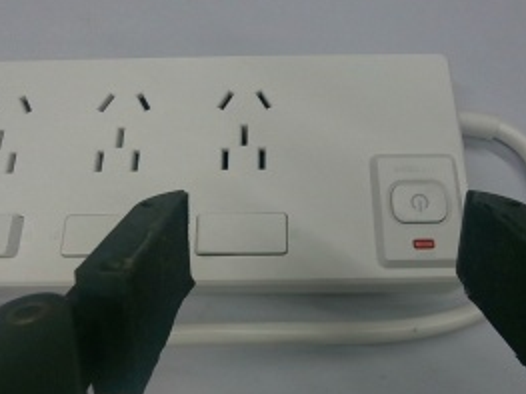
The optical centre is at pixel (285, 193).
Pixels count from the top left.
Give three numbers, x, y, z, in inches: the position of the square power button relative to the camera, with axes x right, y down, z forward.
(1.7, 0.1, 5.6)
